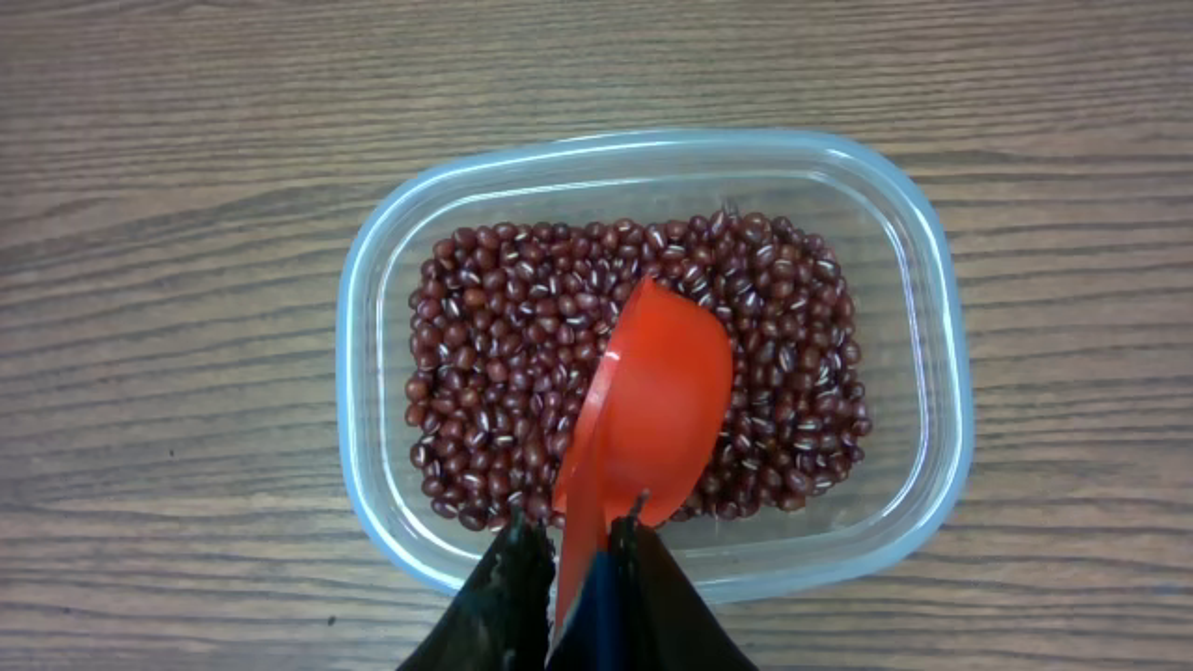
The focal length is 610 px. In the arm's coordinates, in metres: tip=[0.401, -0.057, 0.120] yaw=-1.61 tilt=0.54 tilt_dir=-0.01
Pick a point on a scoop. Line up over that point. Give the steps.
Scoop: pixel (657, 401)
Where the gripper would land: (590, 555)
Error right in the picture ≈ 0.013 m
Error up in the picture ≈ 0.024 m
Picture right, in the arm's axes = (cos(yaw), sin(yaw)) = (cos(-1.61), sin(-1.61)) = (-0.039, -0.999)
Picture up, in the arm's axes = (-sin(yaw), cos(yaw)) = (0.999, -0.039)
Move = error right * picture right + error up * picture up = 0.013 * (-0.039, -0.999) + 0.024 * (0.999, -0.039) = (0.023, -0.014) m
New position = tip + move = (0.401, -0.057) + (0.023, -0.014) = (0.424, -0.071) m
Length of the move = sqrt(0.023^2 + (-0.014)^2) = 0.027 m
Lined up already (within 0.02 m)? 0.027 >= 0.02, so no
